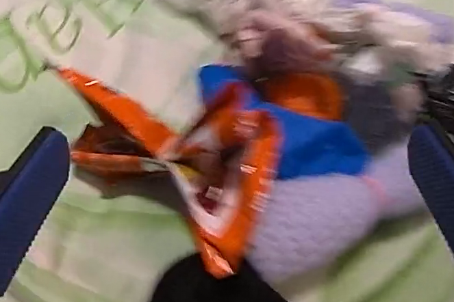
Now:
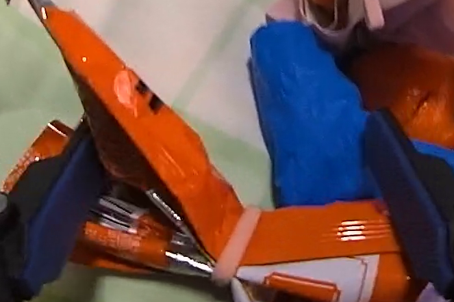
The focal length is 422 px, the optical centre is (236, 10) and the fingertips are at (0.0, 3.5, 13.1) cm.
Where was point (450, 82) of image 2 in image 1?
[314, 86]
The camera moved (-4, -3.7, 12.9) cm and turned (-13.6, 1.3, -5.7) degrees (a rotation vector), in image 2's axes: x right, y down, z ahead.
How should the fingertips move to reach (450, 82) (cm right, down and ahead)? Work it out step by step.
In image 1: (314, 86)
Lens distortion: too large to triangulate
Estimated depth ≈ 14.0 cm
Right of the camera ≈ 7.9 cm
Down from the camera ≈ 2.7 cm
From the fingertips = (right, down, depth) − fingertips = (7.9, 2.7, 14.0) − (0.0, 3.5, 13.1) = (7.9, -0.8, 0.9) cm
Between the fingers? no
